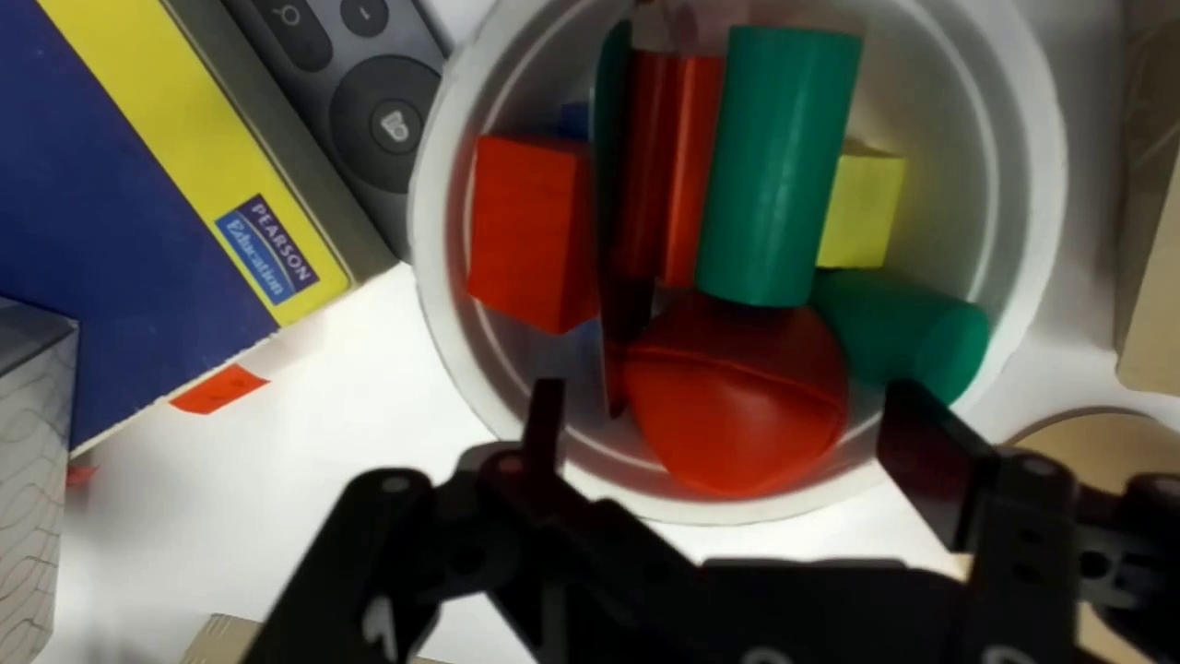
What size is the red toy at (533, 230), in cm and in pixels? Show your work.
Physical span ~ 4.2 cm
Opposite edges: (532, 324), (535, 137)
Span in pixels = sqrt((535 - 532)**2 + (324 - 137)**2) = 187 px
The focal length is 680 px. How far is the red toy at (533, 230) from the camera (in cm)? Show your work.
Distance = focal length * physical span / span in pixels = 680 * 4.2 / 187 = 15.3 cm
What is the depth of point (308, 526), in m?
0.255
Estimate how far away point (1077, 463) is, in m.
0.236
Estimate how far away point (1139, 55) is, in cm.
19.5
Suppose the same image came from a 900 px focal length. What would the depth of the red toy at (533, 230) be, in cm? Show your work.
Distance = focal length * physical span / span in pixels = 900 * 4.2 / 187 = 20.2 cm
